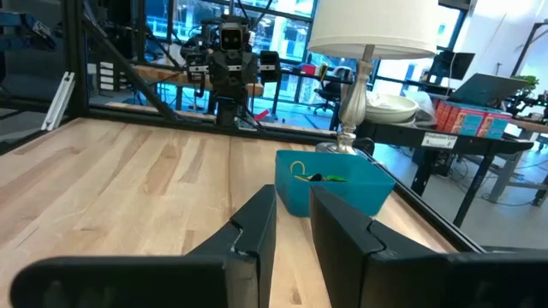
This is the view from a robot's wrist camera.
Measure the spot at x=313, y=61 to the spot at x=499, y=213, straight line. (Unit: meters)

3.274 m

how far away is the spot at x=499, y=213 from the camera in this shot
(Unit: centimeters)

253.6 cm

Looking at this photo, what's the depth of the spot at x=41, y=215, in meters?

0.341 m

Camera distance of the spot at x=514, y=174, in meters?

2.912 m

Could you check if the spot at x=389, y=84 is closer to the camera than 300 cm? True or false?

false

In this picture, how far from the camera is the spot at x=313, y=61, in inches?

182.8 in

